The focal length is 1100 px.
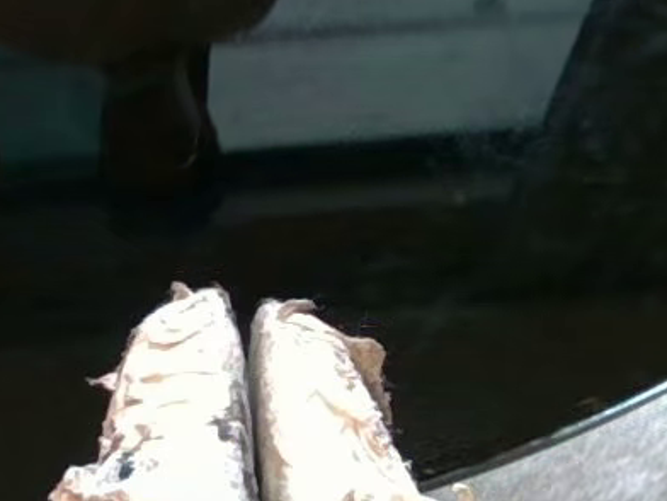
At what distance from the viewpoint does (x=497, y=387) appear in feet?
1.013

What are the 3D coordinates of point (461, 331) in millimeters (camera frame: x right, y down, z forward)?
(34, 23, 317)

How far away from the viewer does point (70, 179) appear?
325 millimetres

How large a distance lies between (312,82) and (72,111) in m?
0.076

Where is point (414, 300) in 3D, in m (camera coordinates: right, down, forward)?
(0.021, 0.015, 0.320)

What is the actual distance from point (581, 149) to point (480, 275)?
2.29 inches

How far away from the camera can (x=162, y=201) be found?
0.326m

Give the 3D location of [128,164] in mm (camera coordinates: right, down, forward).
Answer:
(-63, -26, 331)

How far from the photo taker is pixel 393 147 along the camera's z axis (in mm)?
349

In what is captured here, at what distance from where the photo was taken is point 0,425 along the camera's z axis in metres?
0.279

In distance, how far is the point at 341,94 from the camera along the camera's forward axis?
1.173 ft

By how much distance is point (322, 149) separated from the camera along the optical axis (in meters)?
0.345

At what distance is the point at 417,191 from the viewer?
0.342m

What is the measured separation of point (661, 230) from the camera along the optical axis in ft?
1.134
